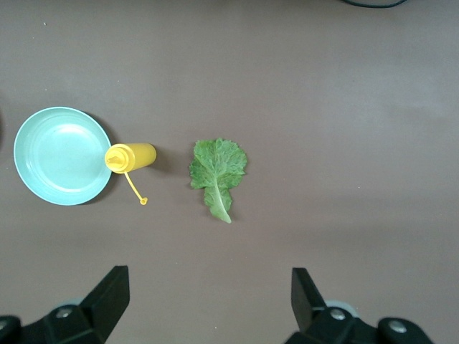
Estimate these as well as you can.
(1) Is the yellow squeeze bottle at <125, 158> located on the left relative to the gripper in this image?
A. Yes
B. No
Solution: A.
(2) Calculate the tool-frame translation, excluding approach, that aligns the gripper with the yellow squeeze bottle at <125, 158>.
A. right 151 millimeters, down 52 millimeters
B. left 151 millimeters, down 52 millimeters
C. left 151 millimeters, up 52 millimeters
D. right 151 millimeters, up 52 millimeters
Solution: C.
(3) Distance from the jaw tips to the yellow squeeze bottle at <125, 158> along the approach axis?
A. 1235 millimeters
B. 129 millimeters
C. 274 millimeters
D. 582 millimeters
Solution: C.
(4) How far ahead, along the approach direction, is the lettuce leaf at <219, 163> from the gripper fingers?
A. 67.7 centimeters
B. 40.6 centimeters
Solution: B.
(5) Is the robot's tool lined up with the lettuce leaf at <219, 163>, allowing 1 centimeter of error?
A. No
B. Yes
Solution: A.
